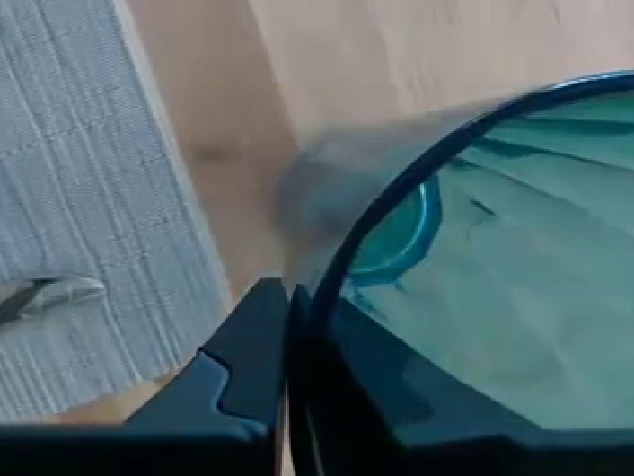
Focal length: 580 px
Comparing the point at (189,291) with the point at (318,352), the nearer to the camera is the point at (318,352).
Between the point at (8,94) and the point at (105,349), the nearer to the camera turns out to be the point at (8,94).
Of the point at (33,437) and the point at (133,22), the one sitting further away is the point at (133,22).
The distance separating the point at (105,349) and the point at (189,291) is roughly 4.2 cm.
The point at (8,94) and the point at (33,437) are 20.4 cm apart.
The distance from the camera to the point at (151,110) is 21.4 cm.
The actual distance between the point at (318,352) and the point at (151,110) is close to 15.7 cm.
